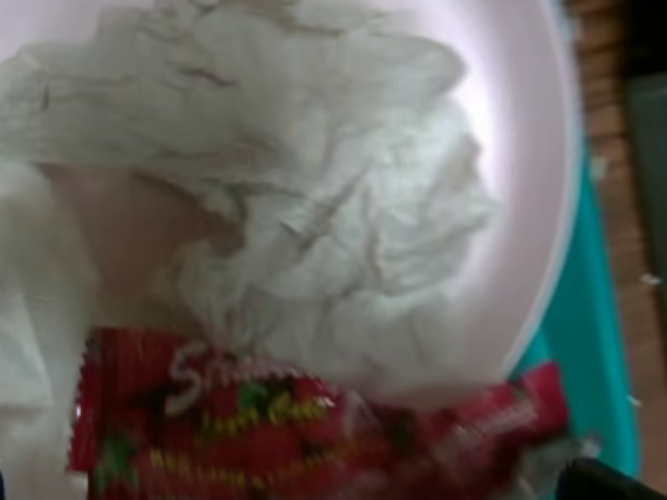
[request] From the camera, how far is the point at (653, 212)? No need to be exact.
[reply] 184 mm
[request] How far does the point at (309, 126) lie from the point of view of this shot? No need to be exact.
[reply] 148 mm
[request] For this image, determine the depth of the point at (413, 20). No need to be exact.
[reply] 147 mm
[request] What's the depth to the point at (384, 255)? No need to be exact.
[reply] 160 mm
[request] How far is the point at (434, 83) from where the picture was taken? No need to be exact.
[reply] 153 mm
